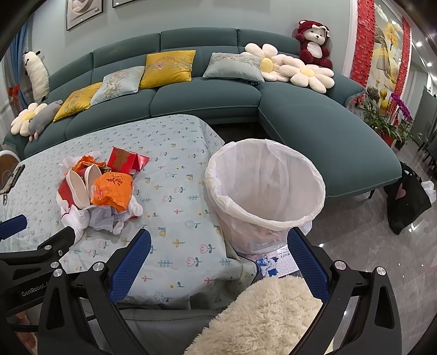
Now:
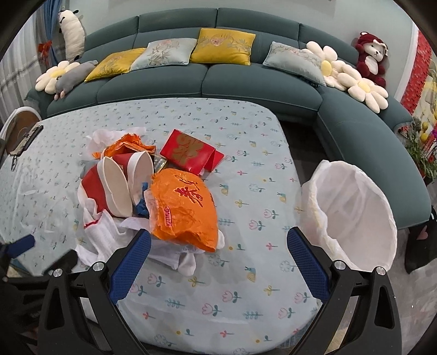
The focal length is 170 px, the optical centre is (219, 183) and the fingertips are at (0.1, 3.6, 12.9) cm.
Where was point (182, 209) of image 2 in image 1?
[107, 187]
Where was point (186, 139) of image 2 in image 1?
[120, 151]
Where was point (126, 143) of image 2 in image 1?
[84, 162]
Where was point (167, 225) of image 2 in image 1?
[98, 196]
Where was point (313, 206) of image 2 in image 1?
[208, 176]
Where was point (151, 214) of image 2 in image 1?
[92, 194]
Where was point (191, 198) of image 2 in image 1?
[114, 182]
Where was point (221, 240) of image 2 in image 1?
[139, 210]
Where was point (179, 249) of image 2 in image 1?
[113, 218]
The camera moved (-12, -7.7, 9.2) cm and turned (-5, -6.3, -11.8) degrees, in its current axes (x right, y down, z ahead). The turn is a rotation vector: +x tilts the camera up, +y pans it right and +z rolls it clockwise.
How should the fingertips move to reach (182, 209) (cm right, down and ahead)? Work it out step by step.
Match in image 1: (107, 187)
Lens distortion: too large to triangulate
Estimated depth ≈ 16.5 cm
Right of the camera = (x - centre x) · depth / focal length = (182 - 219) · 16.5 / 170 = -3.6 cm
Down from the camera = (y - centre y) · depth / focal length = (209 - 183) · 16.5 / 170 = 2.5 cm
Offset = (right, down, depth) - fingertips = (-3.6, 2.5, 16.5) - (0.1, 3.6, 12.9) = (-3.7, -1.1, 3.6) cm
Between the fingers? no
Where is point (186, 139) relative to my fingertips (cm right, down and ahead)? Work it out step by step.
Match in image 1: (120, 151)
Lens distortion: too large to triangulate
Estimated depth ≈ 27.7 cm
Right of the camera ≈ -5.5 cm
Down from the camera ≈ -7.5 cm
Offset = (right, down, depth) - fingertips = (-5.5, -7.5, 27.7) - (0.1, 3.6, 12.9) = (-5.6, -11.1, 14.8) cm
Between the fingers? no
